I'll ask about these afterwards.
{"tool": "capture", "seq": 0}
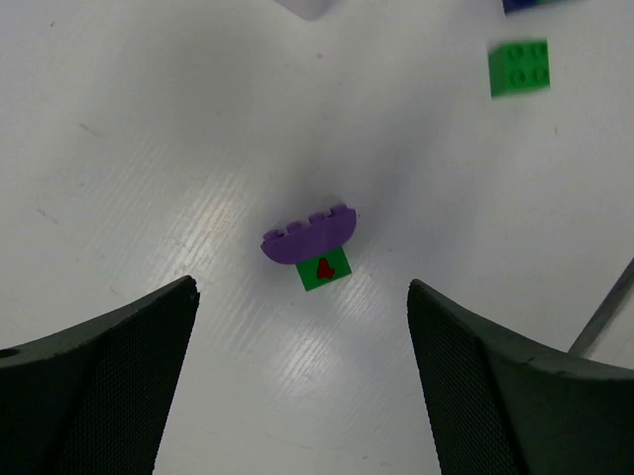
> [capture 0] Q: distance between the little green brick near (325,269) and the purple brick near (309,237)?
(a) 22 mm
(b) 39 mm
(a) 22 mm
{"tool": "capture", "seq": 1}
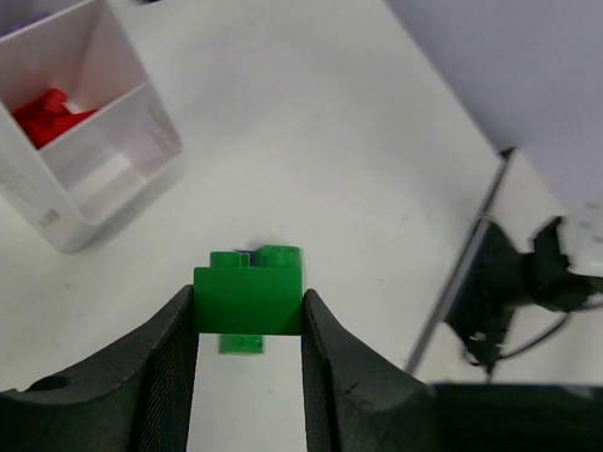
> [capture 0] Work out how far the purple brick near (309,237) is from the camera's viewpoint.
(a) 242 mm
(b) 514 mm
(a) 242 mm
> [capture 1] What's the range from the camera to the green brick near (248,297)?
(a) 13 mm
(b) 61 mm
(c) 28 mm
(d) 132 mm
(d) 132 mm
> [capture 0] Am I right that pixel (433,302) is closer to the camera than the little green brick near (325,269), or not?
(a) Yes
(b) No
(a) Yes
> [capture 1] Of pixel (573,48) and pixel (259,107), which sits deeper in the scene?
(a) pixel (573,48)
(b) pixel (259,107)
(a) pixel (573,48)
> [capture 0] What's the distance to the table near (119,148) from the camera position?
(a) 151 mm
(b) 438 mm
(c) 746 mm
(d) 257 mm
(d) 257 mm
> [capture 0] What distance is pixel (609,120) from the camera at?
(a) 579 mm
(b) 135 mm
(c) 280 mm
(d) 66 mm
(c) 280 mm
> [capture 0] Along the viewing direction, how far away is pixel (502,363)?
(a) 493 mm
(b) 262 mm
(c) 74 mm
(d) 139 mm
(c) 74 mm
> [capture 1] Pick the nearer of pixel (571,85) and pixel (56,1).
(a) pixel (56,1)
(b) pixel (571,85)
(a) pixel (56,1)
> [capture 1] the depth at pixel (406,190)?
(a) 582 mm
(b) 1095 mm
(a) 582 mm
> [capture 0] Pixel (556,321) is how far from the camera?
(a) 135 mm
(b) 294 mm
(b) 294 mm
